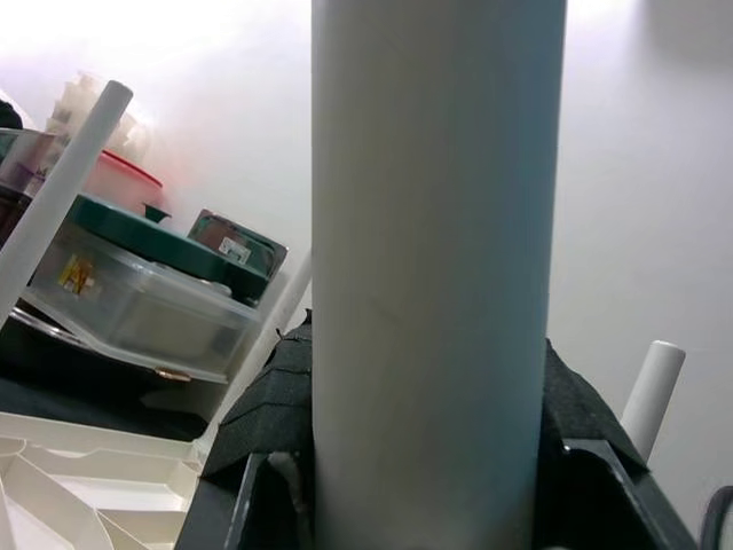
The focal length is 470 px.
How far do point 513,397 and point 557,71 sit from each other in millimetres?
44

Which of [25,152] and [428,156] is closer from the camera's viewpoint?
[428,156]

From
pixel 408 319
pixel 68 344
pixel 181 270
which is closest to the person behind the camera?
pixel 408 319

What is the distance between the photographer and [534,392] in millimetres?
61

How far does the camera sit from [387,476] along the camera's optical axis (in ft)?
0.193

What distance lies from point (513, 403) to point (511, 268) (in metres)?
0.017

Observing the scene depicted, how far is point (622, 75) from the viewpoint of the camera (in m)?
0.780

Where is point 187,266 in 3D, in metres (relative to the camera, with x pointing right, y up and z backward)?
(-0.311, 0.013, -0.787)

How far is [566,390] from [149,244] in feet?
2.529

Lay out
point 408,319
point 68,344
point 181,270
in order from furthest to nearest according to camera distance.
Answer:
point 181,270 > point 68,344 > point 408,319

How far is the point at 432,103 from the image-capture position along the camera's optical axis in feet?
0.190

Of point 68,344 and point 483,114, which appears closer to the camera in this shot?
point 483,114

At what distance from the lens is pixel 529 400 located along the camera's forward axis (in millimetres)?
61

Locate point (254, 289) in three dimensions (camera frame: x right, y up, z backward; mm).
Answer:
(-229, -30, -916)

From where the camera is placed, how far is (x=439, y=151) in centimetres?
5.7

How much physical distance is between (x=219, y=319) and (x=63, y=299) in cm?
24.2

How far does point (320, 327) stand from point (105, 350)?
0.734 meters

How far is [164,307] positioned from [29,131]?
1.583 ft

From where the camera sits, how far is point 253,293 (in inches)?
36.00

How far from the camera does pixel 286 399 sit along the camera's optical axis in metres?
0.067

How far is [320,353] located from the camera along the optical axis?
0.062m

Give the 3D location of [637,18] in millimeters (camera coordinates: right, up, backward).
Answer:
(453, 436, -798)

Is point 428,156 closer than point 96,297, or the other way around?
point 428,156
